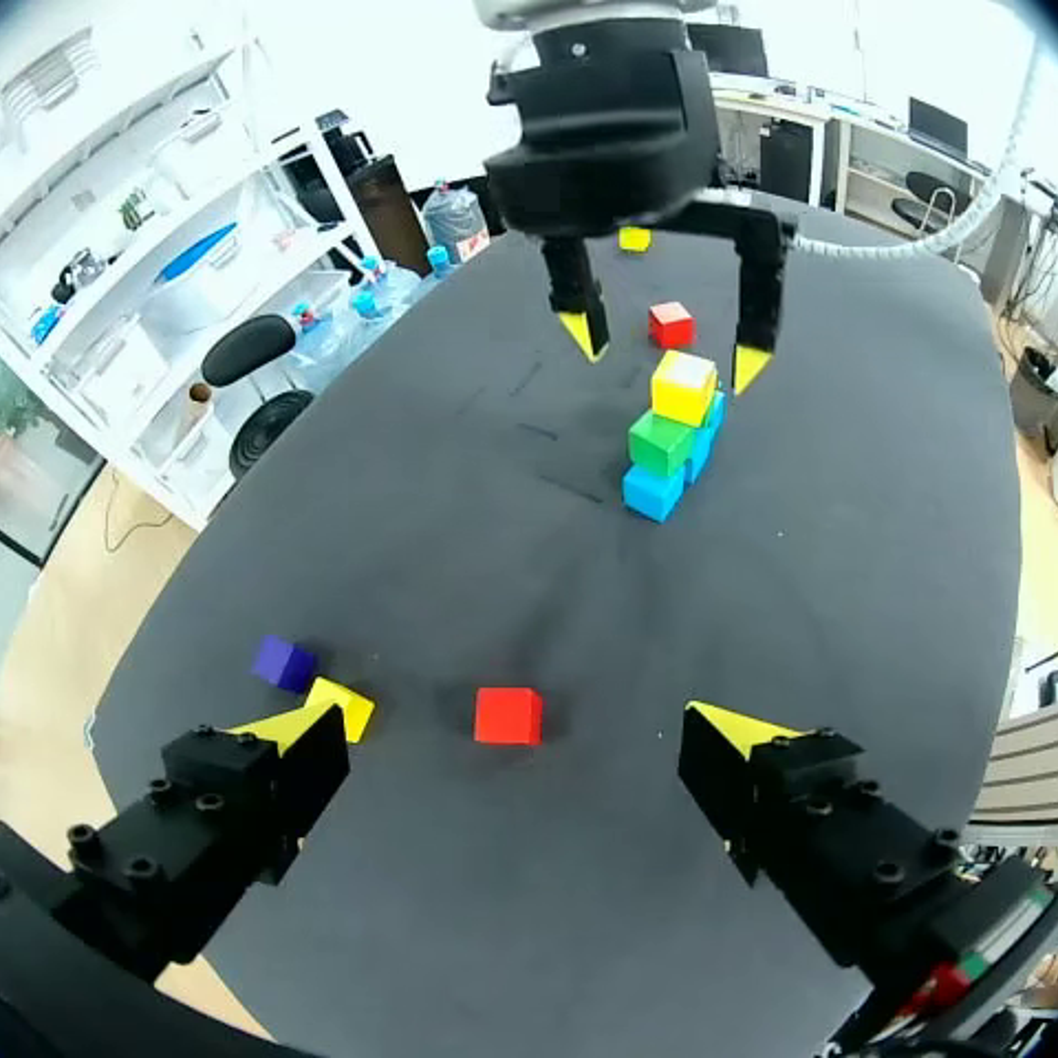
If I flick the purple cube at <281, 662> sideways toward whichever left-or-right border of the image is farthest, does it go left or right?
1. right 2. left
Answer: 1
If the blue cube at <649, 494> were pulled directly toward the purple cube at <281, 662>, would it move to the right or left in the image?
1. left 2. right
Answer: 1
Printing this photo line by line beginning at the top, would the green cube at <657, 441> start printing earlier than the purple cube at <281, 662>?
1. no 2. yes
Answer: 2
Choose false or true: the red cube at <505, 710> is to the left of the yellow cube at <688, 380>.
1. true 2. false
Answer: 1
